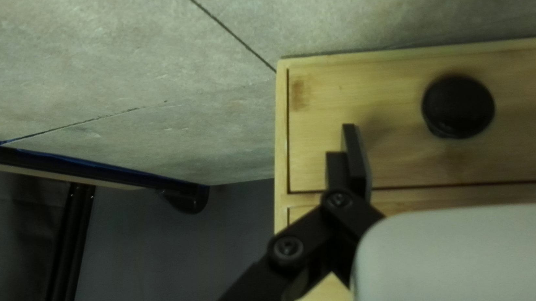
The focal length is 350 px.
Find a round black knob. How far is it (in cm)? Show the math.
Position in the image: (457, 106)
Opposite edges: (421, 106), (495, 106)
Size in pixels = 495 - 421 = 74 px
Actual size: about 3.4 cm
Depth = focal length * actual size / size in pixels = 350 * 3.4 / 74 = 16.1 cm
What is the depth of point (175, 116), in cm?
28.9
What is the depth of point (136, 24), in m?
0.168
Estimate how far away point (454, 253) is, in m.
0.071
